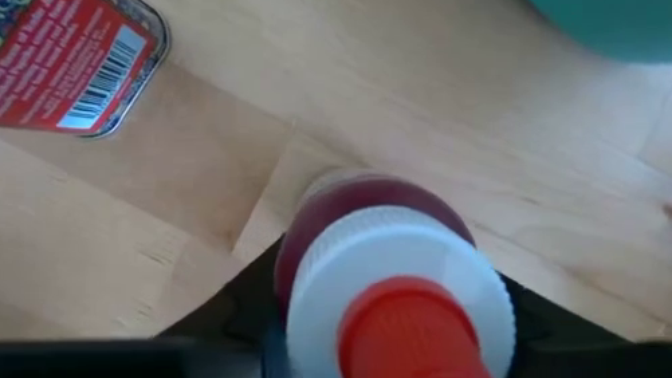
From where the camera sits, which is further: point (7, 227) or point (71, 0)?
point (7, 227)

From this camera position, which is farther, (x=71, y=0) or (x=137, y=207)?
(x=137, y=207)

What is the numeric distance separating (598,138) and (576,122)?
10 mm

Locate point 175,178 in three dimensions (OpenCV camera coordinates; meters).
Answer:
(-0.053, -0.003, 0.141)

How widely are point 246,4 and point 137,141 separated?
0.057 metres

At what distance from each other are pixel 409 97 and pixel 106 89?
0.092 m

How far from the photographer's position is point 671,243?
159 millimetres

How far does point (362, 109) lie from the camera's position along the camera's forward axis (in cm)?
14.5

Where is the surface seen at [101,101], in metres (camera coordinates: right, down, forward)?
(-0.064, -0.024, 0.115)

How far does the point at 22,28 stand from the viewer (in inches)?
2.88

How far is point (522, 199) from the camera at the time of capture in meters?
0.153

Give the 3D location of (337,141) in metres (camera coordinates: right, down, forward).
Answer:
(0.000, -0.016, 0.145)

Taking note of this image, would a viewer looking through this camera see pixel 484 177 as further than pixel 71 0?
Yes

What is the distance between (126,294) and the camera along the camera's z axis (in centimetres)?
14.3

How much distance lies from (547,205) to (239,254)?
107mm

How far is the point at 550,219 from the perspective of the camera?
0.506ft

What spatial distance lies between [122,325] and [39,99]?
3.33 inches

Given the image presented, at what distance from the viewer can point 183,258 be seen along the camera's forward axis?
0.471 feet

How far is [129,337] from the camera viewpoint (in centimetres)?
14.5

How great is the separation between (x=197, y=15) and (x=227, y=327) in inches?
4.37

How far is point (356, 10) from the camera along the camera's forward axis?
14.2 cm
